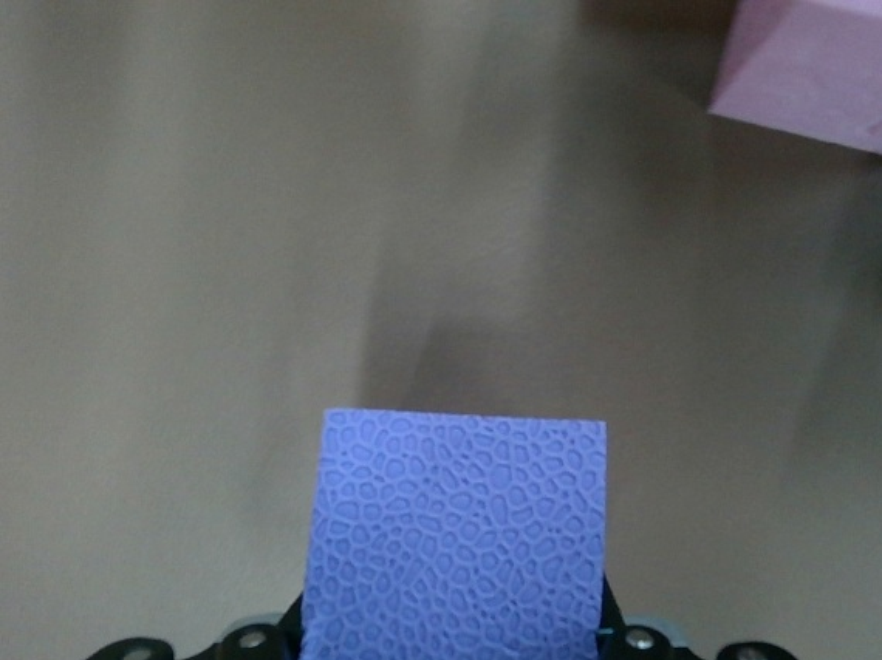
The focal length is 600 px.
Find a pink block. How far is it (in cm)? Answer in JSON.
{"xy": [875, 76], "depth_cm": 14.0}
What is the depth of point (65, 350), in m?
0.197
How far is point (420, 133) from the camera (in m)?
0.186
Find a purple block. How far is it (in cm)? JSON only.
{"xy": [452, 595], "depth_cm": 11.7}
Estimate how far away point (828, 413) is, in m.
0.186
